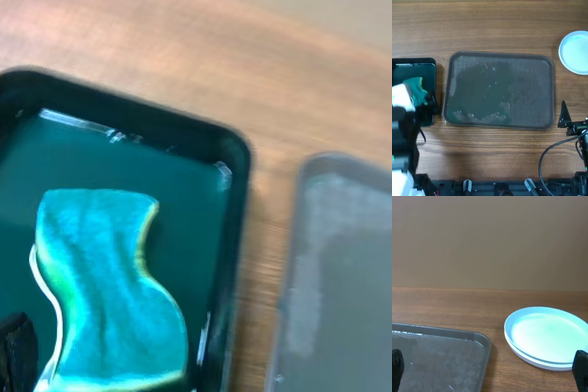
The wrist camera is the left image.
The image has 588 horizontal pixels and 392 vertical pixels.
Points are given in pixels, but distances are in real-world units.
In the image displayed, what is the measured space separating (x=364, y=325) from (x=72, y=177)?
0.760 ft

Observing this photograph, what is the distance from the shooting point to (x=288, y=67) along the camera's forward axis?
0.425 metres

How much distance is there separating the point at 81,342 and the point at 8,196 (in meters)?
0.120

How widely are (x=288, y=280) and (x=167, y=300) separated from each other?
0.100 m

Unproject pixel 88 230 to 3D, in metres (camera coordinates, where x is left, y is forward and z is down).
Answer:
(0.060, 0.220, 0.020)

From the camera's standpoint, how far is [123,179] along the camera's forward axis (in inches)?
11.13

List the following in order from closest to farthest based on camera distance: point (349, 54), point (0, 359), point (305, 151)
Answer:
point (0, 359) < point (305, 151) < point (349, 54)

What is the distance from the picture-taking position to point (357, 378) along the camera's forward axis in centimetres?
23.3

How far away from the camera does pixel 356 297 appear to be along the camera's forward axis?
0.879 ft

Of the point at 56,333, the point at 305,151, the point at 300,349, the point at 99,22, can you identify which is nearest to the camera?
the point at 56,333

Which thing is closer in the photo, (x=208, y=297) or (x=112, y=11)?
(x=208, y=297)

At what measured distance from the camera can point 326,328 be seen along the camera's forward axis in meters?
0.250

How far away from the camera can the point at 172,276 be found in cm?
24.7

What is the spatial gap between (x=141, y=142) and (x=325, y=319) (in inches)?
7.47

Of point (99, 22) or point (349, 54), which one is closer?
point (99, 22)

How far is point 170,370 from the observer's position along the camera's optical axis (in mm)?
187

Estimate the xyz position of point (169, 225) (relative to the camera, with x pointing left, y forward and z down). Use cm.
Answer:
(1.8, 26.9, 2.1)

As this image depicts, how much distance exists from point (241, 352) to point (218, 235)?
0.080m

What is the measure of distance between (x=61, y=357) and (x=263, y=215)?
174 millimetres

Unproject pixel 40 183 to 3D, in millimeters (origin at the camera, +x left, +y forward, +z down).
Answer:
(106, 268, -9)

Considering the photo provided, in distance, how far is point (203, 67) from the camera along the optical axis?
1.280 ft

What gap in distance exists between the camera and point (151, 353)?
0.189 m

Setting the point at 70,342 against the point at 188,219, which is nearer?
the point at 70,342
